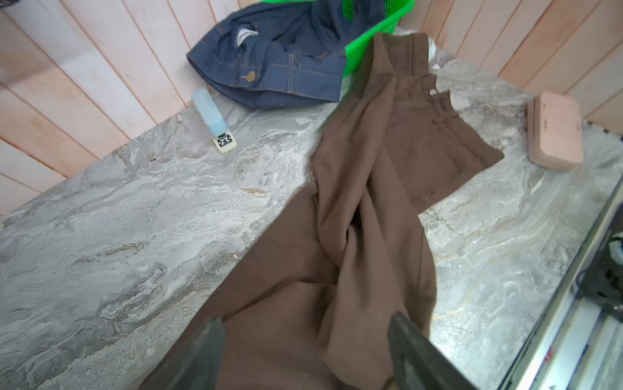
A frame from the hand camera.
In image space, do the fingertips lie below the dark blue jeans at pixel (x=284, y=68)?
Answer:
Yes.
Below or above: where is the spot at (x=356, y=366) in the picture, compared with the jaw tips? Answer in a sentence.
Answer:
The spot at (x=356, y=366) appears below the jaw tips in the picture.
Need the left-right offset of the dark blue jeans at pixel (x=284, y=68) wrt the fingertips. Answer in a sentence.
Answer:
The left/right displacement of the dark blue jeans relative to the tool tip is 3.0 centimetres left.
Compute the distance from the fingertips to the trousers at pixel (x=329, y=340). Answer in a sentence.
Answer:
Right now, the trousers at pixel (x=329, y=340) are 18.6 centimetres from the gripper tips.
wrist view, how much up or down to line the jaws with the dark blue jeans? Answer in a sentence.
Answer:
To bring the jaws onto the dark blue jeans vertically in the wrist view, the gripper should travel 11.1 centimetres up.
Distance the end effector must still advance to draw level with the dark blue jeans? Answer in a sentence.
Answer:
The along-axis distance from the fingertips to the dark blue jeans works out to 37.7 centimetres.
